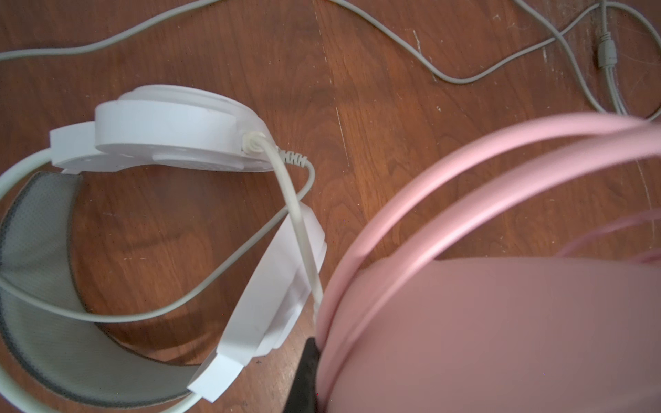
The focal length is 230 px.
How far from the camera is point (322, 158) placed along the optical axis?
215mm

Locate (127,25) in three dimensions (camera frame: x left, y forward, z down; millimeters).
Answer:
(163, 191, -146)

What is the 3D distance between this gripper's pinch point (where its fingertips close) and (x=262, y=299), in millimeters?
34

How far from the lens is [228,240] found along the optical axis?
0.201 meters

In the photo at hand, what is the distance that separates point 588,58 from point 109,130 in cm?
44.3

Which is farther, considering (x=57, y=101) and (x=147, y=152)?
(x=57, y=101)

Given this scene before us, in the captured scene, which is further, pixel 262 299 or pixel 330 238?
pixel 330 238

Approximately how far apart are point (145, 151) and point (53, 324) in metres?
0.140

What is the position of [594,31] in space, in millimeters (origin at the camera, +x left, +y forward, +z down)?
(-304, 262, -194)

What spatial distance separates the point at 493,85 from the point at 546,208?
137 mm

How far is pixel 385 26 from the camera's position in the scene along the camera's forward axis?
225 millimetres

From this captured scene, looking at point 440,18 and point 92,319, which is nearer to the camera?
point 92,319

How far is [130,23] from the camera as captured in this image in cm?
19.1

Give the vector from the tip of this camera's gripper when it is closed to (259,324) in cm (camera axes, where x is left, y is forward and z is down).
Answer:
(3.0, 1.5, -0.3)

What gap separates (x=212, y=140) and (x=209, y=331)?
6.32 inches

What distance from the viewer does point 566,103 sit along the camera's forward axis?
0.256m

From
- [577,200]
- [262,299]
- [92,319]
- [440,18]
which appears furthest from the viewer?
[577,200]

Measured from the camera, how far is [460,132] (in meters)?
0.237

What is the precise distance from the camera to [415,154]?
229mm

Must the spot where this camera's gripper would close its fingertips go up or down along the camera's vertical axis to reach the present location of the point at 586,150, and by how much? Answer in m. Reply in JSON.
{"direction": "up", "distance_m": 0.063}

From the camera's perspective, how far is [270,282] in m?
0.109

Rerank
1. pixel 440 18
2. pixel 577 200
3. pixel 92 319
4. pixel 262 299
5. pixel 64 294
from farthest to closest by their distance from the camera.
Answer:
pixel 577 200 → pixel 440 18 → pixel 64 294 → pixel 92 319 → pixel 262 299

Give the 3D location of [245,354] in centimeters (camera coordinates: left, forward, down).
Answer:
(4.0, 11.6, 6.5)

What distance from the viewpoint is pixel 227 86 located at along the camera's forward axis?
7.97 inches

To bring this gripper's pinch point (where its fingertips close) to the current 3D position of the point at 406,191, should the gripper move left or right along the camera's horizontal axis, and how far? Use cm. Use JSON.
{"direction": "right", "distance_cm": 2.1}

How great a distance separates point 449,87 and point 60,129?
1.007 ft

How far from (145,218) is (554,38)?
0.441m
